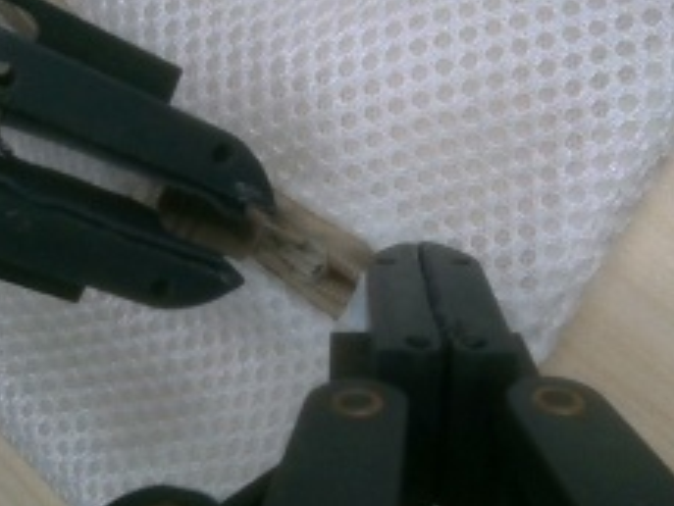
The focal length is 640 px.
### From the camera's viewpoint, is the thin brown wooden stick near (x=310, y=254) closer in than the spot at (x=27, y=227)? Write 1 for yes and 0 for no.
0

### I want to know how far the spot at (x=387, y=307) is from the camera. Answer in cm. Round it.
around 8 centimeters

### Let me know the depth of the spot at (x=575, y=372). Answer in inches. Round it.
around 4 inches

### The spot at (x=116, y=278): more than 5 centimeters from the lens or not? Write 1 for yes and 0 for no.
1

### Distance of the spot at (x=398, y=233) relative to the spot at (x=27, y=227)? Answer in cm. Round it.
around 6 centimeters

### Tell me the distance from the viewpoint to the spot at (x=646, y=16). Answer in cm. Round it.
around 10 centimeters

